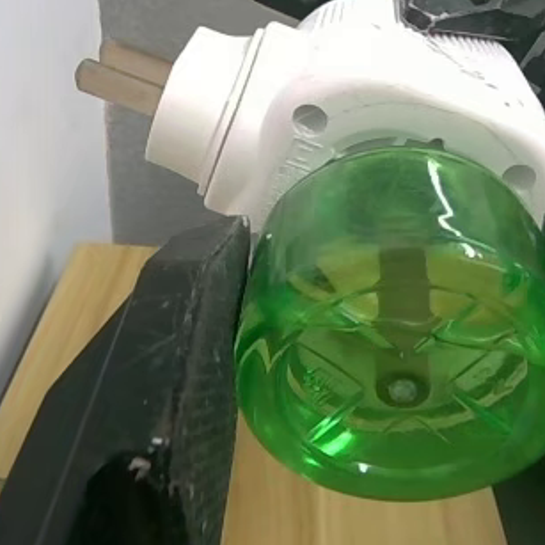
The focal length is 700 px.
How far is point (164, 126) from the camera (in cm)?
12.3
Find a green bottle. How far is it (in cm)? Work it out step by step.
Pixel: (410, 352)
Endpoints: (410, 148), (410, 499)
Span in pixels = 499 - 148 = 351 px
Physical span: about 4.6 cm
Depth = focal length * physical span / span in pixels = 700 * 4.6 / 351 = 9.2 cm
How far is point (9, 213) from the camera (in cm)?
44.2
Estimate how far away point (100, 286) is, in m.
0.544
